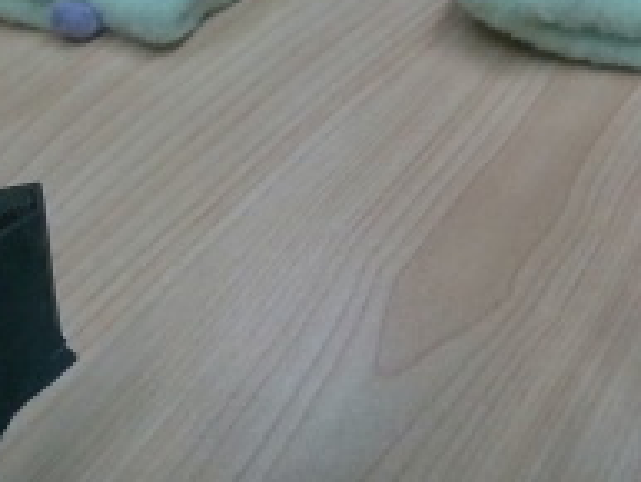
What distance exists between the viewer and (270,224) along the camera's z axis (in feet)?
0.568

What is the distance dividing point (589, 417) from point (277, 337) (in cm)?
6.2

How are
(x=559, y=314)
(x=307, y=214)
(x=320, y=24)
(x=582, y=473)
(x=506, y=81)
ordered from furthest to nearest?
1. (x=320, y=24)
2. (x=506, y=81)
3. (x=307, y=214)
4. (x=559, y=314)
5. (x=582, y=473)

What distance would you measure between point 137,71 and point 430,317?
12.5 centimetres

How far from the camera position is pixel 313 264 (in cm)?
16.4

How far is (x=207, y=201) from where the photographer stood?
180 millimetres

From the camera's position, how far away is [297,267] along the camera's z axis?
0.164 m

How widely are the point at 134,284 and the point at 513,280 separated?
3.29 inches

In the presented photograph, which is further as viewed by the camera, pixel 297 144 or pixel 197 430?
pixel 297 144

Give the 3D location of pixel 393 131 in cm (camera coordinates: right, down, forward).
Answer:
(2.0, -3.0, 19.4)

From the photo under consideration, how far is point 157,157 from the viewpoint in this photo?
19.2 cm

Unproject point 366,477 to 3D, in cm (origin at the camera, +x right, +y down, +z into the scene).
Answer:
(0.8, 4.1, 13.0)

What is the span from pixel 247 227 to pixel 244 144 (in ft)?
0.102

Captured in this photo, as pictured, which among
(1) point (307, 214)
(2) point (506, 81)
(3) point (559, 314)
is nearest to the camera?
(3) point (559, 314)

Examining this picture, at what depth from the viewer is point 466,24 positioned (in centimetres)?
22.8

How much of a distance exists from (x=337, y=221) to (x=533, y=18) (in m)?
0.088

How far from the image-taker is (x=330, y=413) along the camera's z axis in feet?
0.456

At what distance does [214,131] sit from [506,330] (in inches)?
3.81

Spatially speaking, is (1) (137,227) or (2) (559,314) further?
(1) (137,227)

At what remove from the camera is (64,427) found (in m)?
0.140

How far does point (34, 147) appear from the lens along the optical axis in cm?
19.8

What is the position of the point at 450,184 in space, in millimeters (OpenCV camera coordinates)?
(32, -14, 179)

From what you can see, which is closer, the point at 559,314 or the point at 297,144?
the point at 559,314
